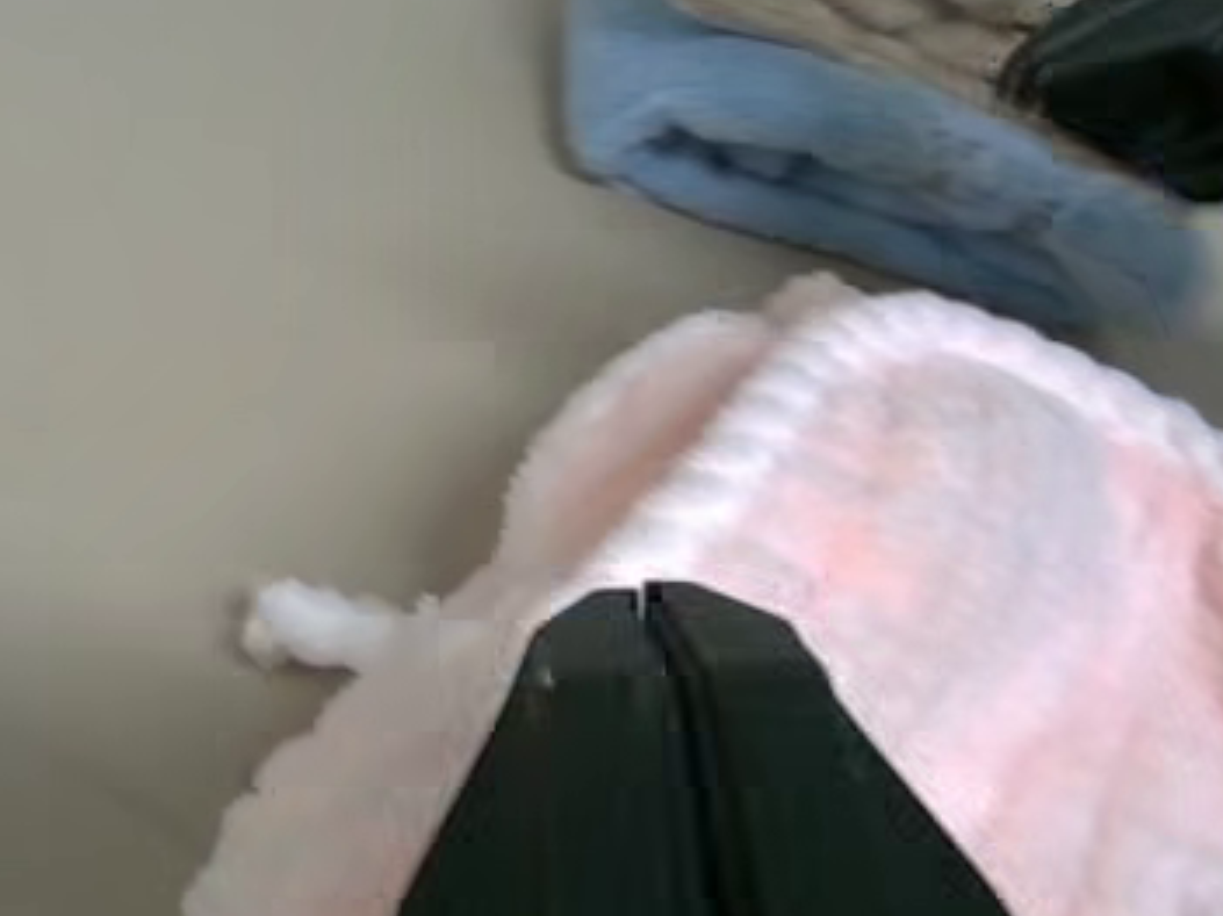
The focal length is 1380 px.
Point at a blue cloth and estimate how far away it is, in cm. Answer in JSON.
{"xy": [844, 172], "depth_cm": 30.6}
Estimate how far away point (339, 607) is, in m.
0.186
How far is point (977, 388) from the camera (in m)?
0.157
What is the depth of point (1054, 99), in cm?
16.9
